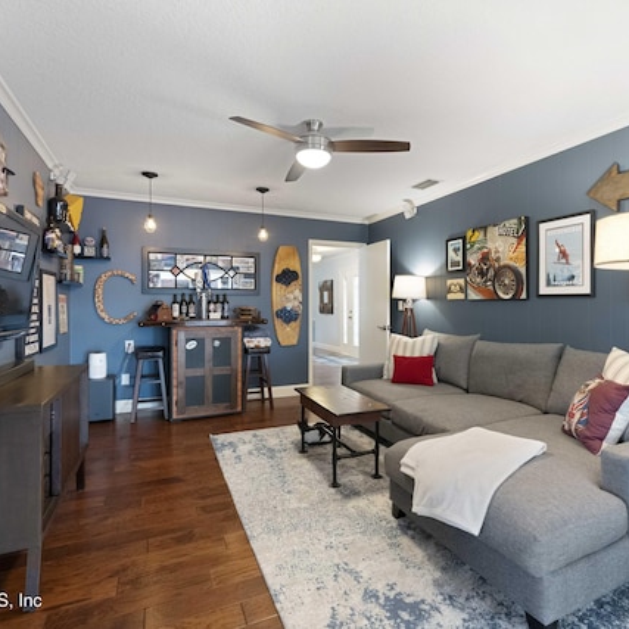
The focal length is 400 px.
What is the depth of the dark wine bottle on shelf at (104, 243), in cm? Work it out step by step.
Opposite edges: (103, 228), (103, 259)
Actual size ≈ 35.4 cm
Apparent size = 259 - 228 = 31 px
Depth = focal length × actual size / apparent size = 400 × 35.4 / 31 = 456.8 cm
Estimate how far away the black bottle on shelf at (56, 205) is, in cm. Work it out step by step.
Opposite edges: (57, 183), (57, 227)
Actual size ≈ 39.3 cm
Apparent size = 227 - 183 = 44 px
Depth = focal length × actual size / apparent size = 400 × 39.3 / 44 = 357.3 cm
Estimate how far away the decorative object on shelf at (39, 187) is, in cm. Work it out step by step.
Opposite edges: (36, 171), (41, 207)
Actual size ≈ 29.5 cm
Apparent size = √((41 - 36)² + (207 - 171)²) = 36 px
Depth = focal length × actual size / apparent size = 400 × 29.5 / 36 = 327.8 cm
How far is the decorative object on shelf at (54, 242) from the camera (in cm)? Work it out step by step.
Opposite edges: (54, 226), (54, 254)
Actual size ≈ 24.0 cm
Apparent size = 254 - 226 = 28 px
Depth = focal length × actual size / apparent size = 400 × 24.0 / 28 = 342.9 cm
